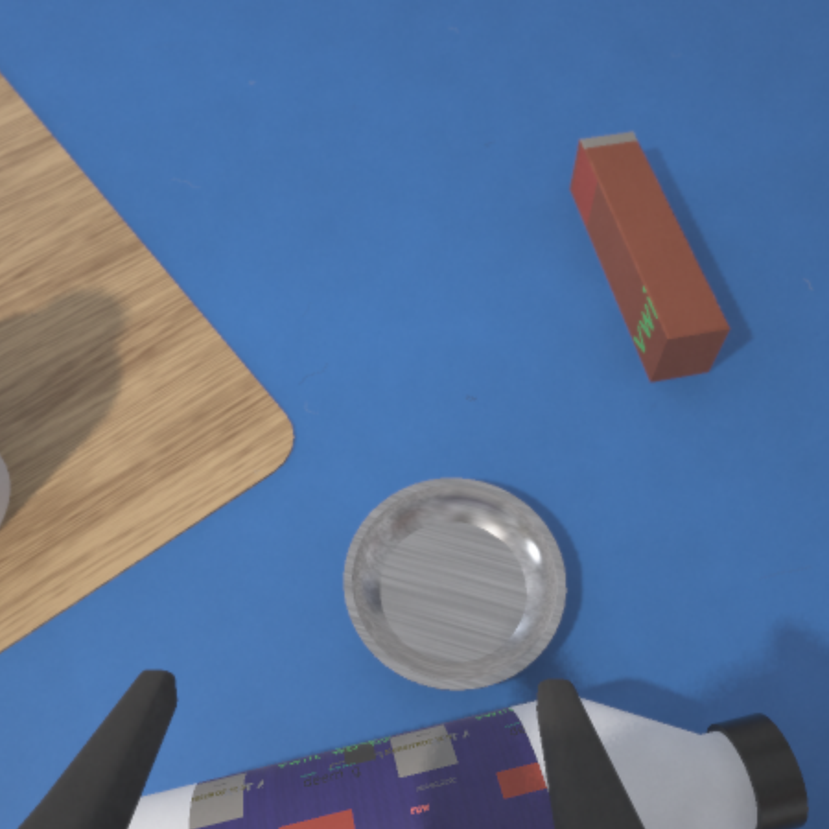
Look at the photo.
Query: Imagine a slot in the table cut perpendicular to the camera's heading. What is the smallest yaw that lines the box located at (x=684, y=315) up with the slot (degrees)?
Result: 78
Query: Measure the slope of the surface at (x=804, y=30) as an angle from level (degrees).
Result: 0
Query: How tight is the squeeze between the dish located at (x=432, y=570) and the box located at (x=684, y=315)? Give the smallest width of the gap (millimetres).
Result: 79
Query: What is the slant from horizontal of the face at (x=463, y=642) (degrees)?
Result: 0
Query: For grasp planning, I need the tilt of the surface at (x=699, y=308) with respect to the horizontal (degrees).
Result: 0
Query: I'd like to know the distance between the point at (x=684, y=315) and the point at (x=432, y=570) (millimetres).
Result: 131
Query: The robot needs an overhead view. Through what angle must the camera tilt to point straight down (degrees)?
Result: 31
